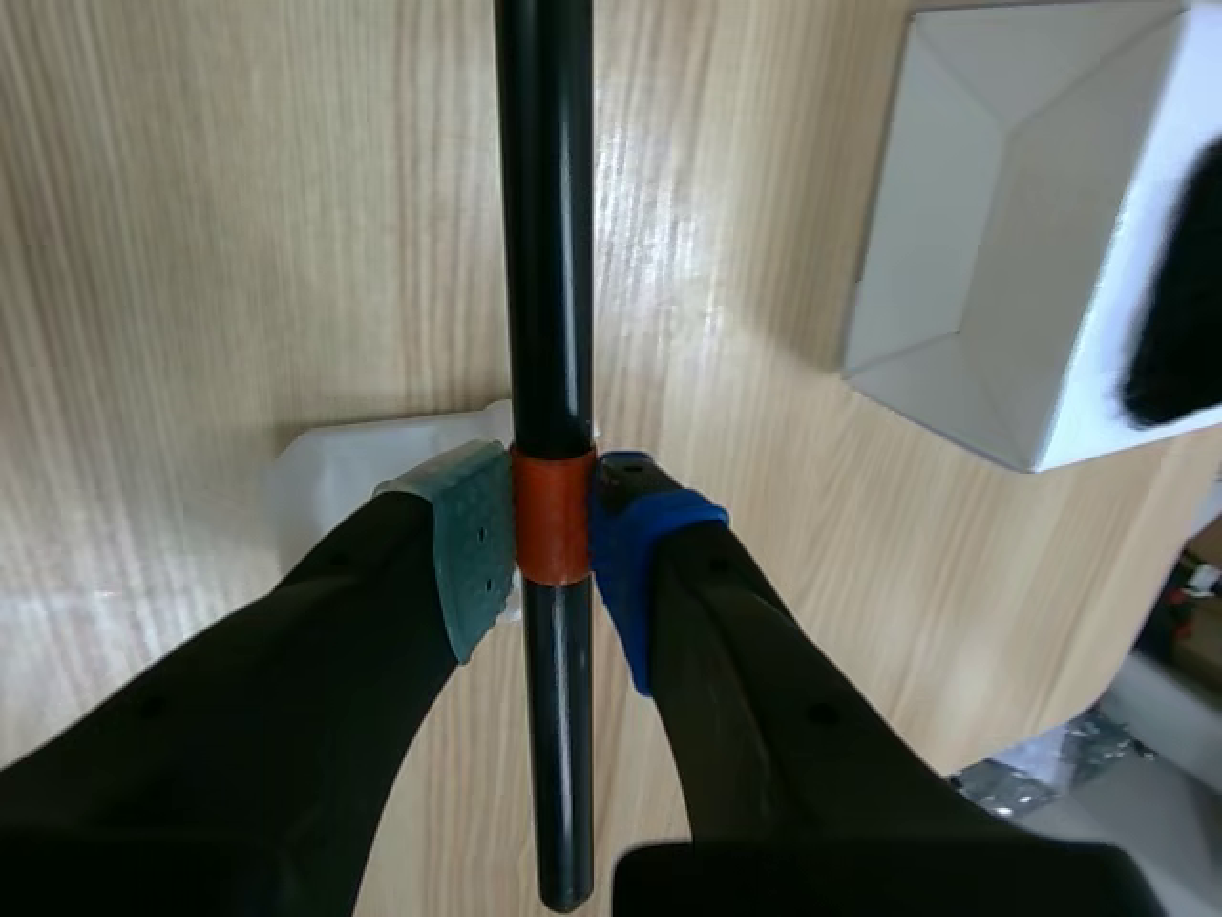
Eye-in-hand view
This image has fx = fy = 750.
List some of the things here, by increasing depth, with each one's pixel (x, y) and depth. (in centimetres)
1. white plastic object: [323, 476], 18.3 cm
2. white box: [1037, 163], 18.6 cm
3. black fuzzy object: [1175, 373], 19.8 cm

